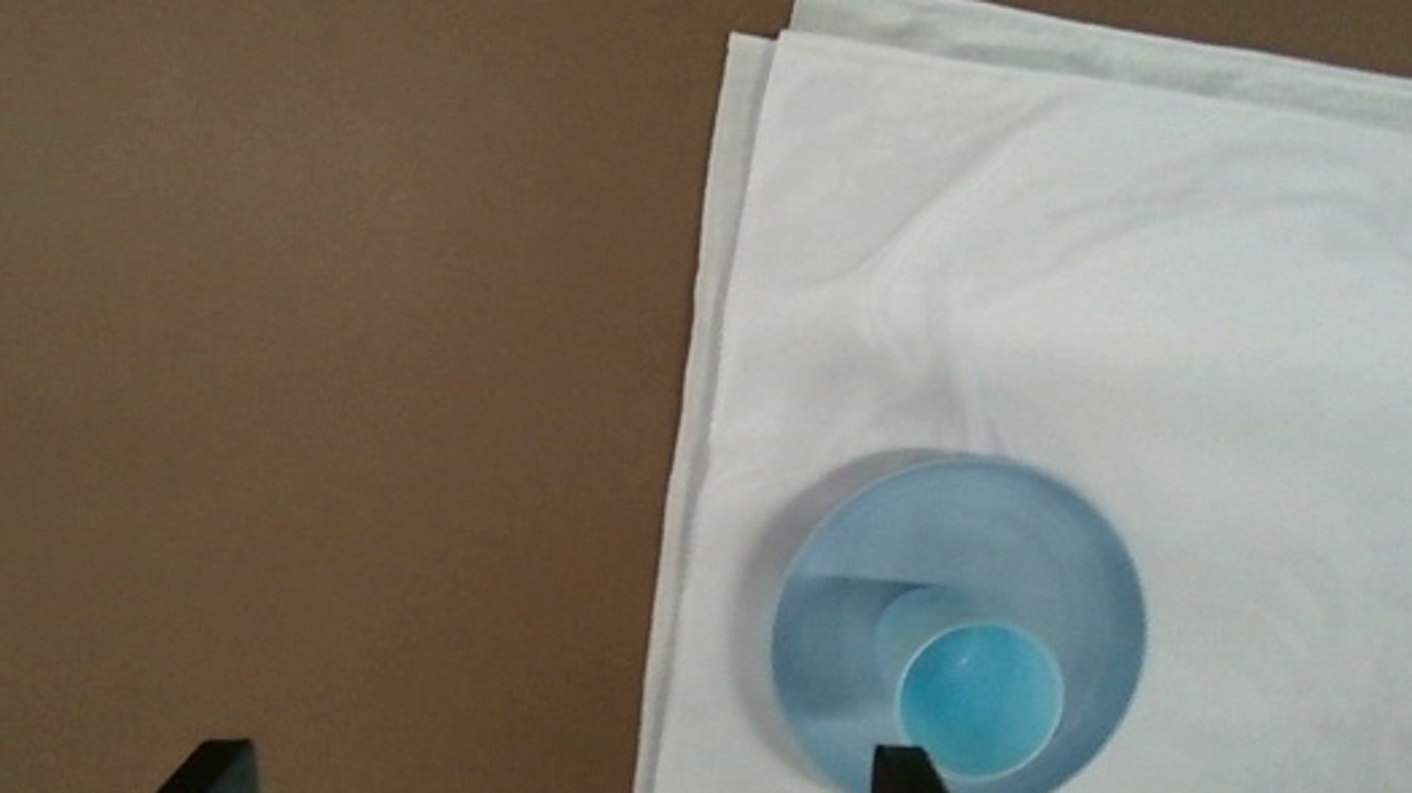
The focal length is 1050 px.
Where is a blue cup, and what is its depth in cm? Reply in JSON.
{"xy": [958, 608], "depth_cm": 52.9}
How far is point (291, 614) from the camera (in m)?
0.535
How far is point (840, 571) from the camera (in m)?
0.543
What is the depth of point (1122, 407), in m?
0.543
